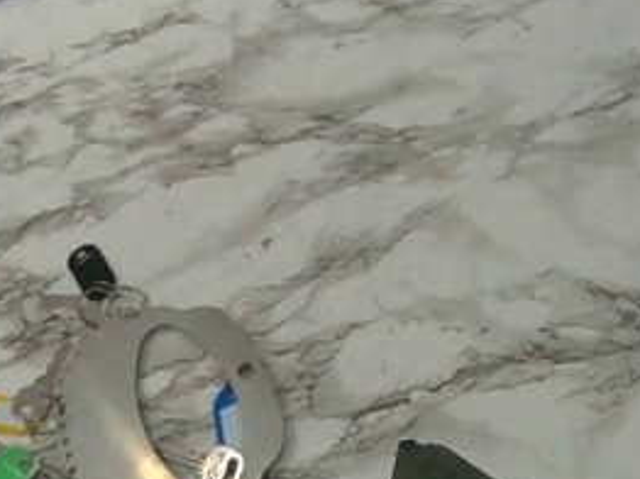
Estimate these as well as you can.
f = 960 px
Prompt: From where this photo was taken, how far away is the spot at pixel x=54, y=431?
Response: 510 mm.

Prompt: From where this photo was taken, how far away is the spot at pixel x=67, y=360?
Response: 538 mm.

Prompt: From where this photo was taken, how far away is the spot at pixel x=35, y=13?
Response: 759 mm.

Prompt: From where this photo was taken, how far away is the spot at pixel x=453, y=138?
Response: 552 mm.

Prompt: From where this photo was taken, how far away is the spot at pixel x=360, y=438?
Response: 456 mm.

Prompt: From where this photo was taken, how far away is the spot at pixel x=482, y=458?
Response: 433 mm.

